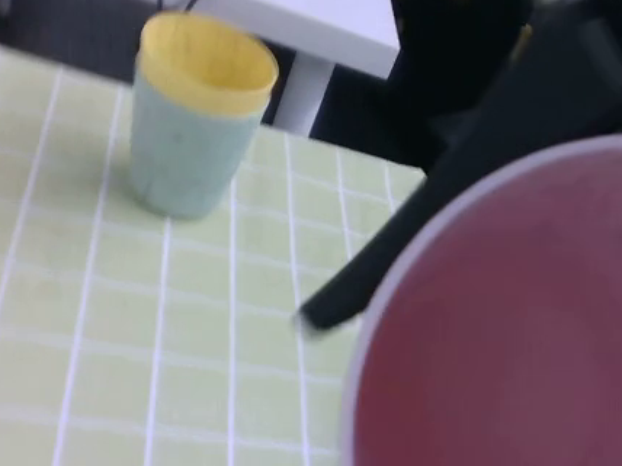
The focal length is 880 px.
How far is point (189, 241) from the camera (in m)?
0.49
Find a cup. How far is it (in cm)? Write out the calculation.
Location: (183, 115)
Opposite edges: (154, 209), (221, 22)
Size in the image = sqrt((221 - 154)^2 + (209 - 22)^2) = 199 px
Real size ≈ 10.8 cm
Distance = focal length * real size / size in the image = 880 * 10.8 / 199 = 47.8 cm
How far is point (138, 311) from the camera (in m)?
0.44
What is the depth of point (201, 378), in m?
0.42
